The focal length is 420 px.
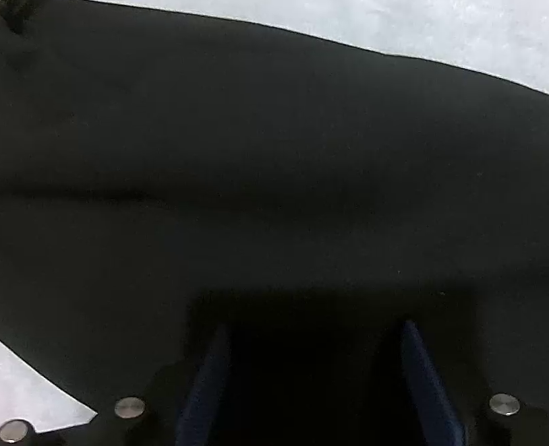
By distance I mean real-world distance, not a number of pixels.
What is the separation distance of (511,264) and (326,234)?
0.205 ft

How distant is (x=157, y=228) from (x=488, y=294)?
4.77 inches

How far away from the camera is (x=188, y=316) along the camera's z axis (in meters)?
0.142

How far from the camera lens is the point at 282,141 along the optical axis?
0.487ft

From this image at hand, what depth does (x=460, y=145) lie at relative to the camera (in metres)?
0.132

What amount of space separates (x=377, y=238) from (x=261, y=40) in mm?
105

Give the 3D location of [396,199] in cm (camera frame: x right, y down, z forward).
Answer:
(4.0, -0.8, 13.3)

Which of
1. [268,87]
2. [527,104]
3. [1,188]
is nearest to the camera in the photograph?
[527,104]

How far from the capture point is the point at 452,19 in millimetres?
154

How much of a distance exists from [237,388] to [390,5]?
0.172m

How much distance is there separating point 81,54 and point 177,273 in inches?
5.90

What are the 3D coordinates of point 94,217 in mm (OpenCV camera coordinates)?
(-78, -2, 167)

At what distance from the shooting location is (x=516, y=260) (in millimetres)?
116

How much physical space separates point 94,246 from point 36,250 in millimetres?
37

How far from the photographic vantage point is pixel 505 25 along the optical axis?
0.472ft

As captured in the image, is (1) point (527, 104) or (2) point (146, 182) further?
(2) point (146, 182)

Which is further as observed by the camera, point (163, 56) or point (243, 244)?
point (163, 56)

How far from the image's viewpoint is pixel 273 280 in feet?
0.447

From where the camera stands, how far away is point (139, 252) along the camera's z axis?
15.6cm

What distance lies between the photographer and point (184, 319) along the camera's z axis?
14.2cm

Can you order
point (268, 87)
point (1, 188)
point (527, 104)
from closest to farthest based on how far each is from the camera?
point (527, 104) < point (268, 87) < point (1, 188)

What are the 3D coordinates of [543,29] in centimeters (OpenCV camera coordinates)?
(11.5, -8.5, 13.7)

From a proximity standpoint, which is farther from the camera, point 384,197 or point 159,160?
point 159,160
